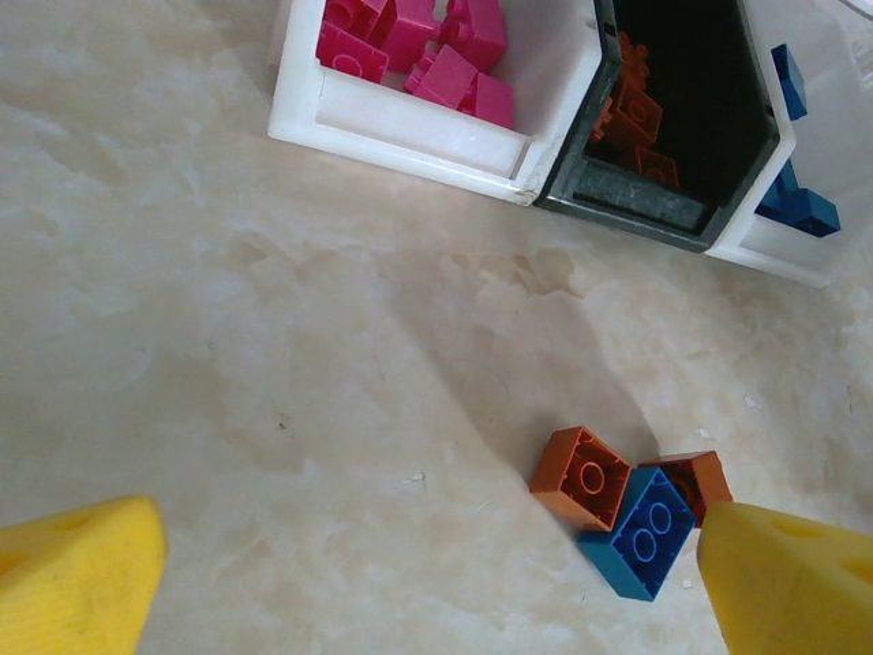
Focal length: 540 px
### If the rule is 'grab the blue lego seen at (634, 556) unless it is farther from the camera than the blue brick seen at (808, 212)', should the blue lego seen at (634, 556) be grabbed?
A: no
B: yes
B

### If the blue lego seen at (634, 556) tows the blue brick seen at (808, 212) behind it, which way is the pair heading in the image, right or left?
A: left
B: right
A

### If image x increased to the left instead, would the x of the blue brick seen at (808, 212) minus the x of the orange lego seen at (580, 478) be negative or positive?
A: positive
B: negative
B

